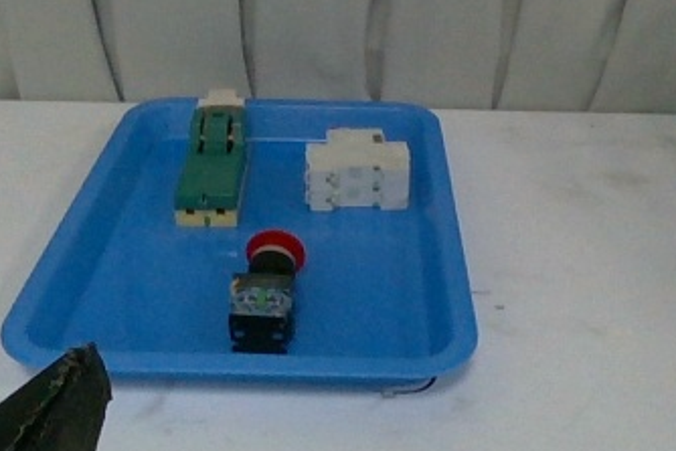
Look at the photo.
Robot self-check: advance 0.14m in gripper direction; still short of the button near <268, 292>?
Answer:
Yes
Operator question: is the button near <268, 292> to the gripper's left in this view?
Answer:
Yes
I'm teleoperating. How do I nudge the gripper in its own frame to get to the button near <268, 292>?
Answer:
Left by 0.055m, down by 0.223m, forward by 0.303m
